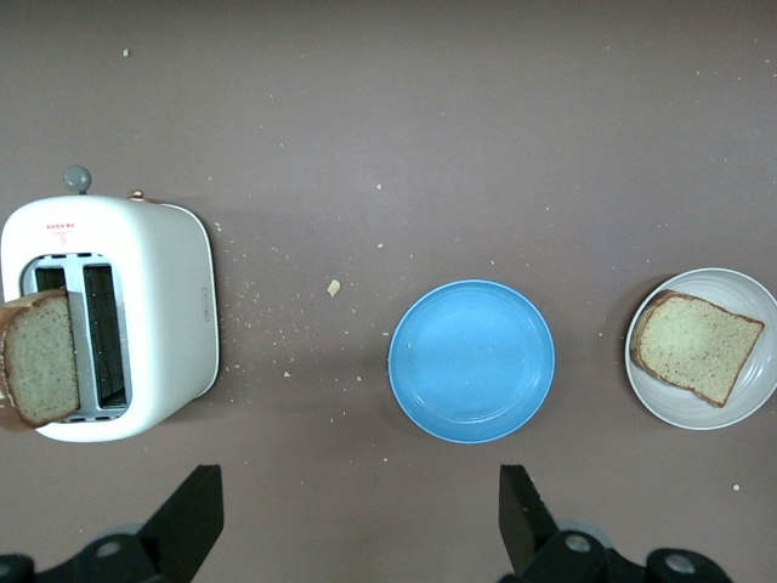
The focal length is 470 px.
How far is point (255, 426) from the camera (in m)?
0.586
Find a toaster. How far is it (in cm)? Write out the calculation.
Location: (130, 258)
Edge pixels: (95, 196), (134, 433)
Size in the image = √((134 - 95)² + (433 - 196)²) = 240 px
Physical size ≈ 21.2 cm
Distance = focal length · physical size / size in the image = 470 · 21.2 / 240 = 41.5 cm
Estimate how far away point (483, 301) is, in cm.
56.5
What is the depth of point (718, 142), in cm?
56.2
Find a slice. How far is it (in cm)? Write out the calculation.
Location: (39, 383)
Edge pixels: (26, 295), (41, 425)
Size in the image = √((41 - 26)² + (425 - 295)²) = 131 px
Physical size ≈ 10.5 cm
Distance = focal length · physical size / size in the image = 470 · 10.5 / 131 = 37.7 cm
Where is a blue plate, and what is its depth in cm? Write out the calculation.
Location: (470, 352)
Edge pixels: (389, 361), (554, 361)
Size in the image = 554 - 389 = 165 px
Physical size ≈ 19.8 cm
Distance = focal length · physical size / size in the image = 470 · 19.8 / 165 = 56.4 cm
